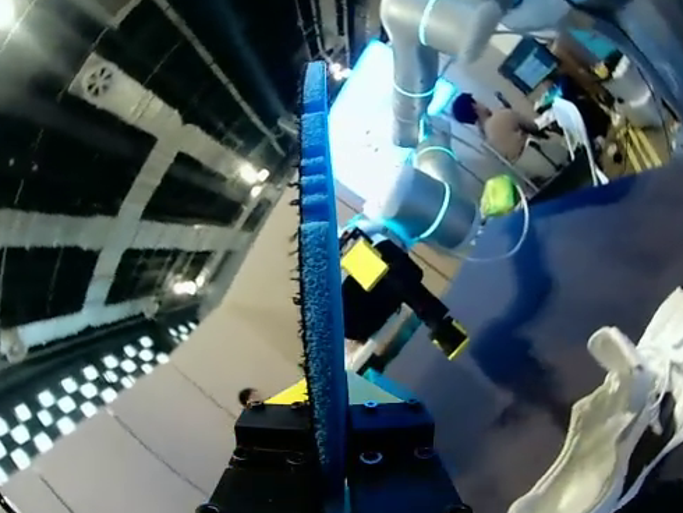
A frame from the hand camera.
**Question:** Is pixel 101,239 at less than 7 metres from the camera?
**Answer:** yes

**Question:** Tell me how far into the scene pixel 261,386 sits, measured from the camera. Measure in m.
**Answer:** 2.38

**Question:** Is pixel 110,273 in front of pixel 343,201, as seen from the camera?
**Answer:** no

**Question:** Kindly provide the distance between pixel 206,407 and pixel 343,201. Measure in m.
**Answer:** 2.04

